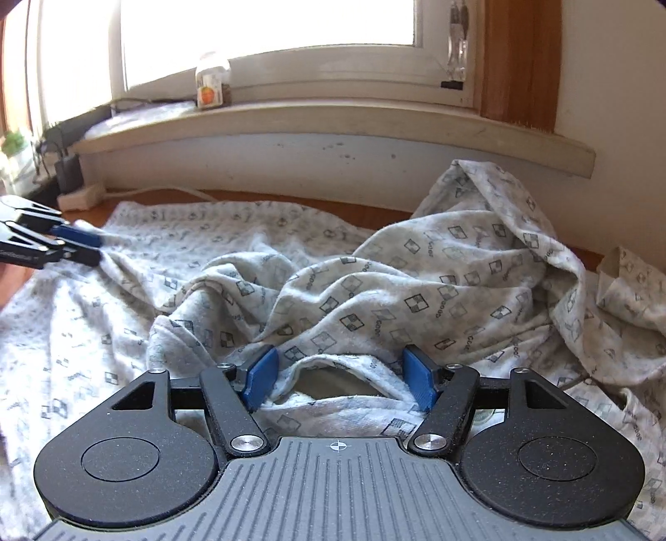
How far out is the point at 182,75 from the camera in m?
0.420

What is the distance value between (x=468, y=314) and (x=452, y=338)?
15mm

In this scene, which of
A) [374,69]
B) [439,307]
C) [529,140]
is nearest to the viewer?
[439,307]

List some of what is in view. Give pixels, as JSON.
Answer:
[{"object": "patterned garment", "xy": [374, 291]}]

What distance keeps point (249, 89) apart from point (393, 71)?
0.208m

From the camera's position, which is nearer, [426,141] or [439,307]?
[439,307]

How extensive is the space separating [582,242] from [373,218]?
0.221m

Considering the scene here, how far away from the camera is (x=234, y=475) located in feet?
0.149

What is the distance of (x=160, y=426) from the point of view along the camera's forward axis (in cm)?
5.5

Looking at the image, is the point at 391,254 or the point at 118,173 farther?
the point at 118,173

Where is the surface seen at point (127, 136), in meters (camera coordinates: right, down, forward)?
(-0.313, -0.212, 0.353)

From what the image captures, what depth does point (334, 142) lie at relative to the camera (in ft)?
0.988

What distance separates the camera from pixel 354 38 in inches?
12.56

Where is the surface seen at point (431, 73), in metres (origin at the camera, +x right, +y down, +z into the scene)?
(0.108, -0.236, 0.291)

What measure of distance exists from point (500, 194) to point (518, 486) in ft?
0.571

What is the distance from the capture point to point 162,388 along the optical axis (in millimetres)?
74

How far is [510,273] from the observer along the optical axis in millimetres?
157

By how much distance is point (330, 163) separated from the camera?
1.033ft
